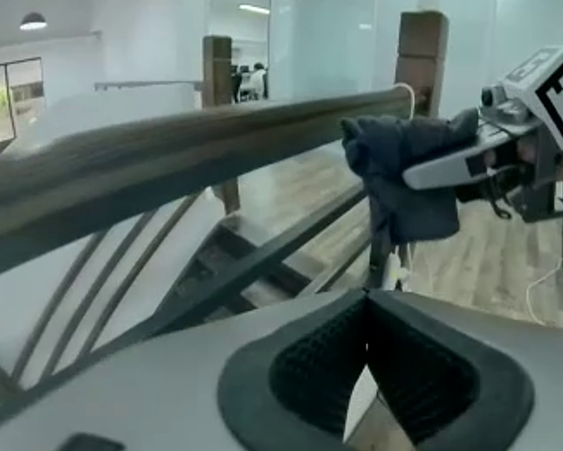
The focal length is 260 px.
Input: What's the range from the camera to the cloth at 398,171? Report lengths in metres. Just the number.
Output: 0.20
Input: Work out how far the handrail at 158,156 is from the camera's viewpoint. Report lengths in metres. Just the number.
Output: 0.22
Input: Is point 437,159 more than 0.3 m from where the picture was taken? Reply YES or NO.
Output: NO
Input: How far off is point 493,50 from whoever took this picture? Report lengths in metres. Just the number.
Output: 1.41
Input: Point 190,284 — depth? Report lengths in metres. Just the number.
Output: 1.95
